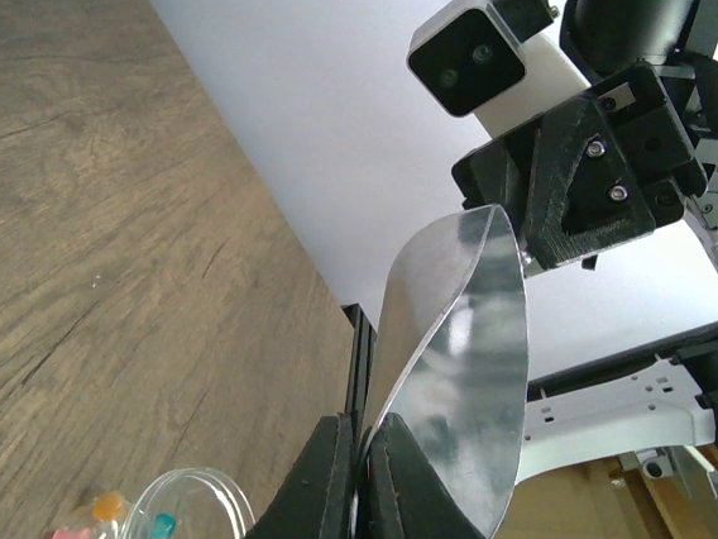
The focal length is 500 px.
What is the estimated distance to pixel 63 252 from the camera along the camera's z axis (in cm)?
30.5

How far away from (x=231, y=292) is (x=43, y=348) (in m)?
0.206

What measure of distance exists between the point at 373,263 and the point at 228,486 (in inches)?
17.07

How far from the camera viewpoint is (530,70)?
21.1 cm

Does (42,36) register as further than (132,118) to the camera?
No

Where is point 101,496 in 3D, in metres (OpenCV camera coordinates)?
(-0.138, 0.121, 0.264)

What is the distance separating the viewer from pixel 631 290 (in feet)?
2.444

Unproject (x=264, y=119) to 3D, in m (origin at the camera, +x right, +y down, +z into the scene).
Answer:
(-0.123, -0.196, 0.643)

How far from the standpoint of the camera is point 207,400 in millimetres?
376

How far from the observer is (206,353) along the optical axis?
0.397 m

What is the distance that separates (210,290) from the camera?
1.434 feet

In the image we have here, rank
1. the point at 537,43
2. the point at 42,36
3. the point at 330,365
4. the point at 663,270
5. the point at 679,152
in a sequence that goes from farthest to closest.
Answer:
the point at 663,270 → the point at 330,365 → the point at 42,36 → the point at 537,43 → the point at 679,152

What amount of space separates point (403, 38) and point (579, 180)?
1.517 ft

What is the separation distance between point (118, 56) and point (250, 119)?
21.5 centimetres

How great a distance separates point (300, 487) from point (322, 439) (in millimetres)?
15

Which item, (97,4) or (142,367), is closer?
(142,367)

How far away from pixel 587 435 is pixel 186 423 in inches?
13.42

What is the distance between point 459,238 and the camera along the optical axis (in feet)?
0.443

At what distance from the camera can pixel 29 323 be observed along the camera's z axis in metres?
0.266

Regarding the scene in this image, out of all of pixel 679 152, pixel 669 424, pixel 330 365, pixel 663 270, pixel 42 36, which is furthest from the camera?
pixel 663 270

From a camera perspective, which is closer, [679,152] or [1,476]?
[679,152]

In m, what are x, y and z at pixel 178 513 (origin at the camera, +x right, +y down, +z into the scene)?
(-0.112, 0.152, 0.308)

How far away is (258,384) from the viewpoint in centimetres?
44.8
